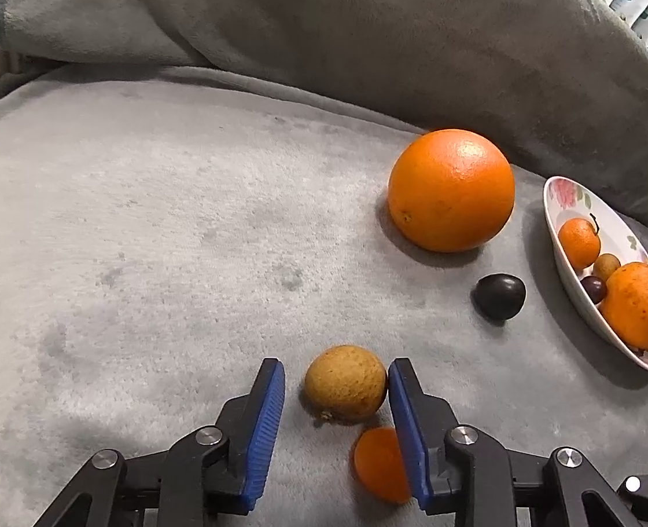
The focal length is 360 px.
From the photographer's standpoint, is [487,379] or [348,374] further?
[487,379]

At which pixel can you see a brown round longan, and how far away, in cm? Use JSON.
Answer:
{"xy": [345, 384], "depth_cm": 10.9}

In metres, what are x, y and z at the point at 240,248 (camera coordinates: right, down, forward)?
(-0.037, -0.007, 0.155)

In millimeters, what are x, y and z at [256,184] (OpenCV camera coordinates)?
(-35, -41, 181)

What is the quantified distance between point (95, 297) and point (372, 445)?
0.12 m

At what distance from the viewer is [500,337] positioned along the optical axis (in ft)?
0.54

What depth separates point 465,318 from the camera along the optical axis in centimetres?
16.7

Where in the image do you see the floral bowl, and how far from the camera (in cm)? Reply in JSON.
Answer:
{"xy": [616, 225], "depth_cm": 25.3}

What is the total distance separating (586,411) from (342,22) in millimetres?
290

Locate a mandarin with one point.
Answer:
(646, 306)

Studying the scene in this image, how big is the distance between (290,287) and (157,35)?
0.21 metres

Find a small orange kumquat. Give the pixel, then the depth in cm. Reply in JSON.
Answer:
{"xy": [382, 465], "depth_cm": 10.0}

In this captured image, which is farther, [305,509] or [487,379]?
[487,379]

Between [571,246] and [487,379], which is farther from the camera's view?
[571,246]

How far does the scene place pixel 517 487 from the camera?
0.06 m

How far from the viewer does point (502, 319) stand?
173 mm

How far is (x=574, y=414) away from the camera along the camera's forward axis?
146 millimetres

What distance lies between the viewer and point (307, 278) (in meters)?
0.15

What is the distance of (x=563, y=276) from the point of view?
19.2 cm

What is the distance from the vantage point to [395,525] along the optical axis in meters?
0.10

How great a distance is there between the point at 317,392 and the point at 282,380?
1.3 cm
